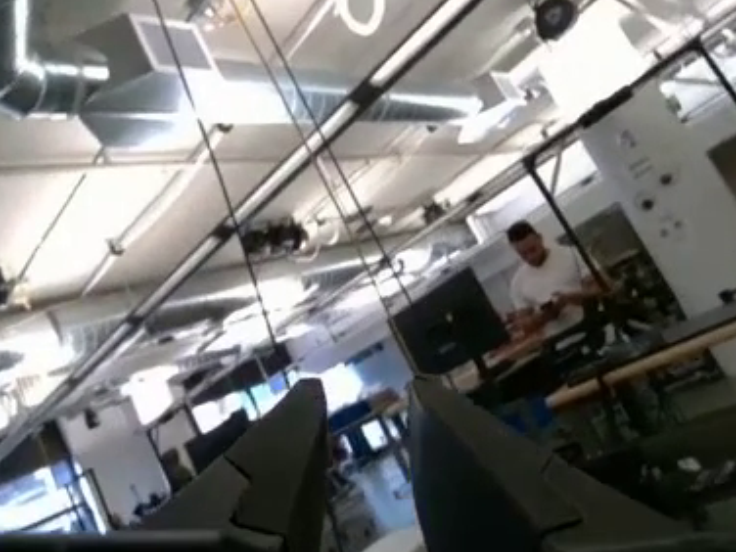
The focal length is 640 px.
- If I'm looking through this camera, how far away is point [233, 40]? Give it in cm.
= 292.6
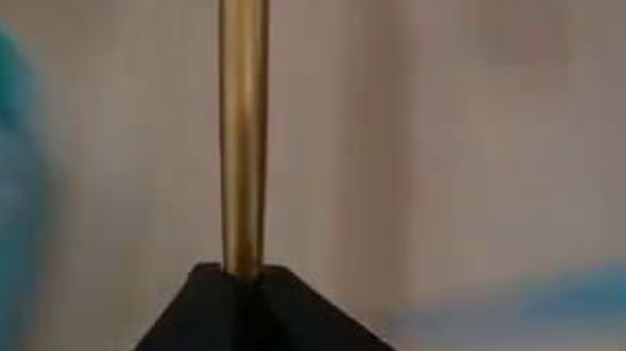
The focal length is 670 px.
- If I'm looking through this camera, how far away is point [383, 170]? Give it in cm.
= 29.0
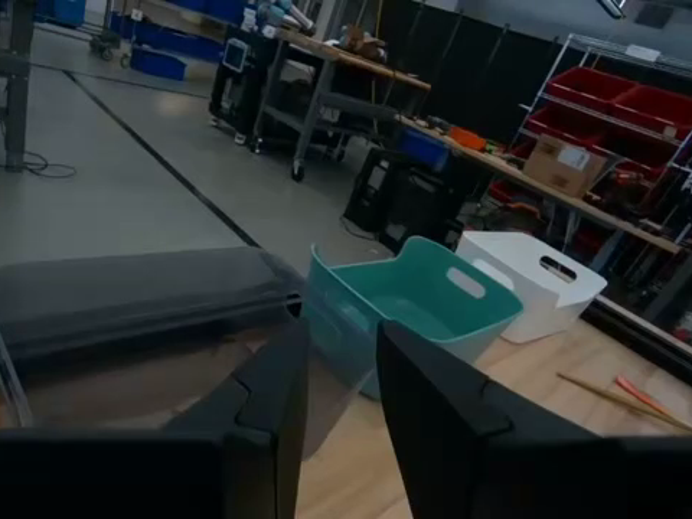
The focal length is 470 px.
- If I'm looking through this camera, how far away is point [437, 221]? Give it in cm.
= 315.3
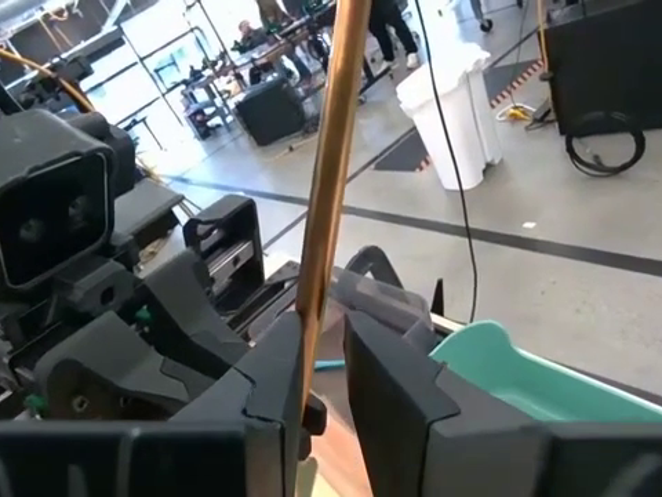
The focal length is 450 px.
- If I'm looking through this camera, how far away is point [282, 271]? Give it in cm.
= 74.4
